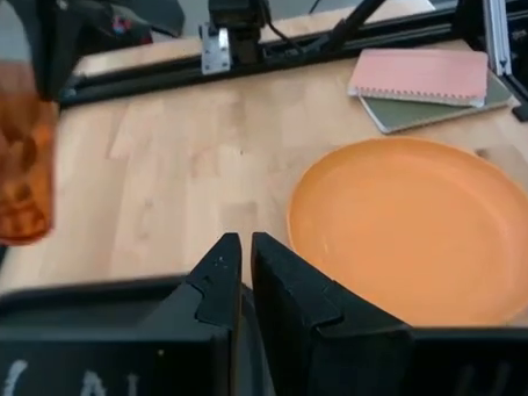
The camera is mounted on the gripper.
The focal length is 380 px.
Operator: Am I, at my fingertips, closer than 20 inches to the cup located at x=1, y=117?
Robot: yes
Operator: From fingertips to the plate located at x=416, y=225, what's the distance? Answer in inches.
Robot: The plate located at x=416, y=225 is 15.8 inches away.
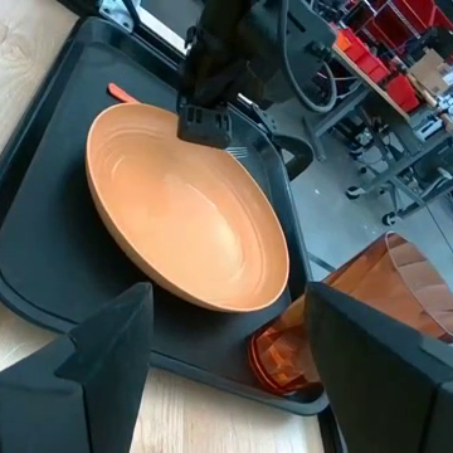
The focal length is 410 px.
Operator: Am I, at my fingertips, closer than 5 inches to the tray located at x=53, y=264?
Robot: no
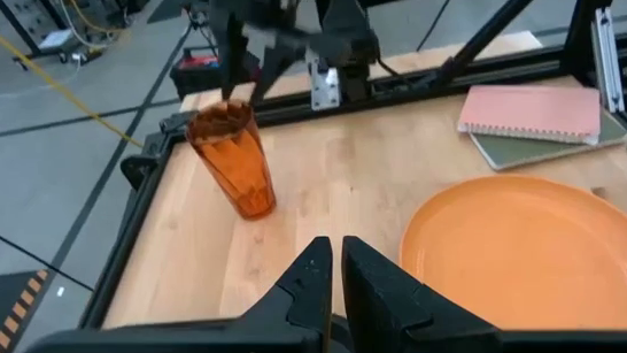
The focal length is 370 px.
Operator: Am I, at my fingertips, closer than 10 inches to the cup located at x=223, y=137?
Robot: no
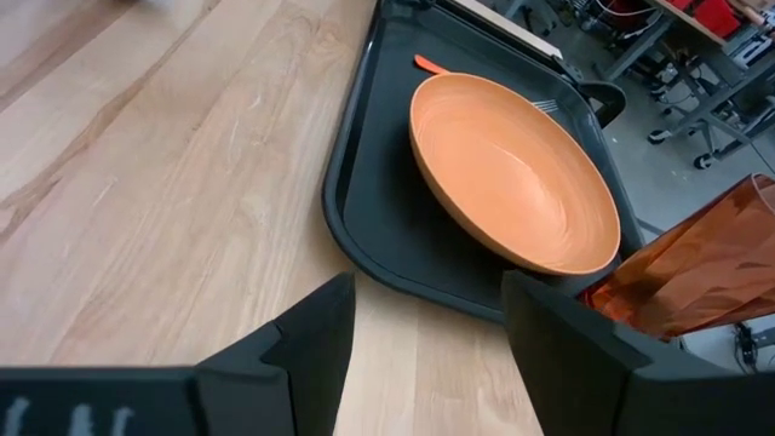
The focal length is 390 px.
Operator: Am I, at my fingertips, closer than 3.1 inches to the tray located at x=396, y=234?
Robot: no
